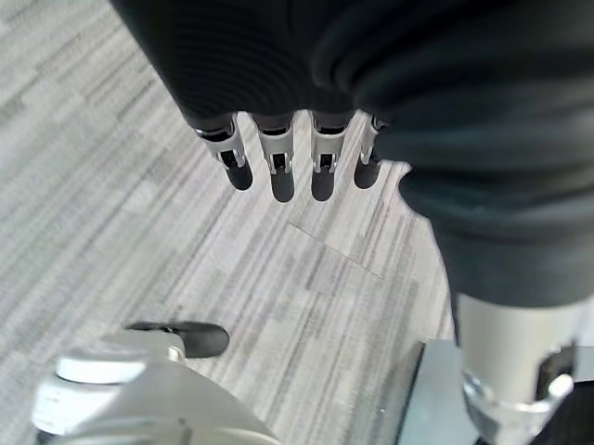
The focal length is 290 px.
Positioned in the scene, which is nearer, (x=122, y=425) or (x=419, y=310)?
(x=122, y=425)

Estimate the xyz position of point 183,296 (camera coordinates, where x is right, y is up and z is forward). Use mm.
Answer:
(-226, -110, 544)

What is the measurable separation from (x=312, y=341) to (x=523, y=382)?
0.543m

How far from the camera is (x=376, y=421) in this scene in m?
0.646

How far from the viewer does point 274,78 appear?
0.076m

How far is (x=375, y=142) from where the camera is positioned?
3.06 inches

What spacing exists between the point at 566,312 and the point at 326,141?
0.121 m

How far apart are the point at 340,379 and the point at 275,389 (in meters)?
0.147

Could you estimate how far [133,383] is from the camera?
27.5 centimetres

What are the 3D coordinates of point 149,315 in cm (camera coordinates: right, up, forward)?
(-27.4, -13.9, 51.7)

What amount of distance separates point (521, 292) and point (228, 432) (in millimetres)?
174

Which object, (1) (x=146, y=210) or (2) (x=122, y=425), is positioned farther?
(1) (x=146, y=210)

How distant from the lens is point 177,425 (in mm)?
173

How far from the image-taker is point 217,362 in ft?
1.779

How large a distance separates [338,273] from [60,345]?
524mm

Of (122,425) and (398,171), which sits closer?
(122,425)

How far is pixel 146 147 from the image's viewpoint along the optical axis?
575 millimetres

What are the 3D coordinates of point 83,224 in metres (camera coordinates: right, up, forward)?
(-0.383, 0.022, 0.508)

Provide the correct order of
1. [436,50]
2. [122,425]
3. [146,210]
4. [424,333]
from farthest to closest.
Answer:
[424,333], [146,210], [122,425], [436,50]

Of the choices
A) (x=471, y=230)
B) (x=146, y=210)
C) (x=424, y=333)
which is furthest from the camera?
(x=424, y=333)

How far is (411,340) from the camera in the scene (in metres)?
0.727

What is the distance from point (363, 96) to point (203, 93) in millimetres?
48

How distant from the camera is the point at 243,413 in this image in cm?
22.6
